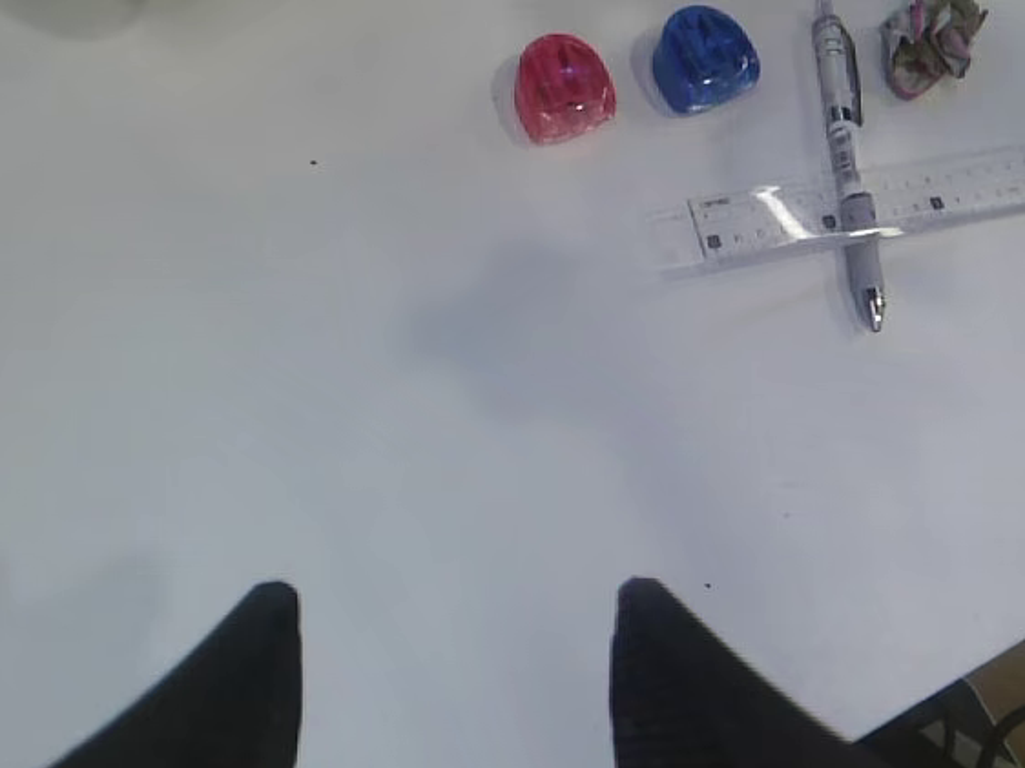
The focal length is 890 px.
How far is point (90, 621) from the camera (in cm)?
32.0
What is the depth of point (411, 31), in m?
0.38
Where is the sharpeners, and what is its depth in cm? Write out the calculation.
Location: (564, 88)
Opposite edges: (541, 36), (579, 135)
Size in the image = √((579 − 541)² + (135 − 36)²) = 106 px
True size ≈ 4.2 cm
Distance from the camera = focal length × true size ÷ size in the image = 890 × 4.2 ÷ 106 = 35.3 cm
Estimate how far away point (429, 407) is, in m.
0.34
